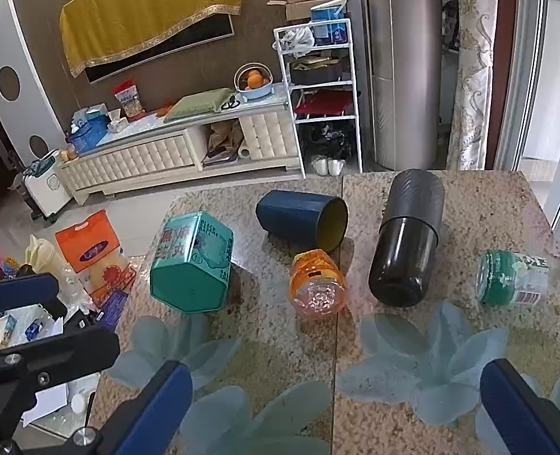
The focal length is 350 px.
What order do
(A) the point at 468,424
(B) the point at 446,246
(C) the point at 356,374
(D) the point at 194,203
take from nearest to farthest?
(A) the point at 468,424
(C) the point at 356,374
(B) the point at 446,246
(D) the point at 194,203

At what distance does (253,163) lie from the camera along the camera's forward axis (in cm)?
195.1

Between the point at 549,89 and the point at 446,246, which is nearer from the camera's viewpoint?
the point at 446,246

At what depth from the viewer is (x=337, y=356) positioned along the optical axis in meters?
0.355

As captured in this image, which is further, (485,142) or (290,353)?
(485,142)

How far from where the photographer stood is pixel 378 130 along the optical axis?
5.389ft

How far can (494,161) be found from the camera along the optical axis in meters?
1.498

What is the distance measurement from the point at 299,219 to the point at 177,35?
5.888 feet

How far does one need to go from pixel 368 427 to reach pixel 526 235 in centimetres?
34.9

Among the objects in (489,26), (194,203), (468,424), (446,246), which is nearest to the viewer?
(468,424)

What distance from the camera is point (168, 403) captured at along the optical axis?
9.3 centimetres

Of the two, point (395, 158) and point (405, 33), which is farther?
point (395, 158)

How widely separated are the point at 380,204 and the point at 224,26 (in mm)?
1642

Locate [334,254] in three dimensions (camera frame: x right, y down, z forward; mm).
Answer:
(73, 37, 461)

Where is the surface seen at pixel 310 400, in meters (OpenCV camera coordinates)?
(0.027, 0.179, 0.327)

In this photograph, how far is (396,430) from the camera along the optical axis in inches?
11.05

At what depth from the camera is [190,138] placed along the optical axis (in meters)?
1.914

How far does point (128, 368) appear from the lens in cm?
40.7

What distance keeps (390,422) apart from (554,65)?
5.399ft

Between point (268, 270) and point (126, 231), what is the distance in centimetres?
176.2

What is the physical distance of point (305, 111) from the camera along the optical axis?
166.2 centimetres

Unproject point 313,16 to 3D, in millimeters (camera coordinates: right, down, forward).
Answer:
(104, -930, 1310)

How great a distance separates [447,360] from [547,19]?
1.518 metres
